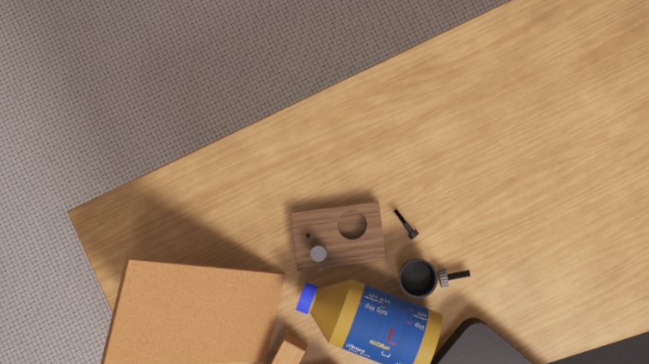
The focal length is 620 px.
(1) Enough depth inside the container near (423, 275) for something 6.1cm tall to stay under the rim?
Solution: no
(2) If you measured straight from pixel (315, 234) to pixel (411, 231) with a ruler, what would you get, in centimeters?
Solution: 10.4cm
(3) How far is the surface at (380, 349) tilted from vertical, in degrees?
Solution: 61 degrees
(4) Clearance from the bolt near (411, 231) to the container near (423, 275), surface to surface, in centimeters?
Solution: 2.1cm
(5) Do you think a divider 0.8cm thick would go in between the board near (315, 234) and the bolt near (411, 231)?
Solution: yes
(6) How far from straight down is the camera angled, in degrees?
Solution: 4 degrees
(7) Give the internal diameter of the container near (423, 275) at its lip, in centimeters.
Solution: 3.6cm
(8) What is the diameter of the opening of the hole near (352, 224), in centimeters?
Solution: 3.2cm
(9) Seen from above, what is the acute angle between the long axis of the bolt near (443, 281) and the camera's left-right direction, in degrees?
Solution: 10 degrees
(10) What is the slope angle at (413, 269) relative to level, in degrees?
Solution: 0 degrees
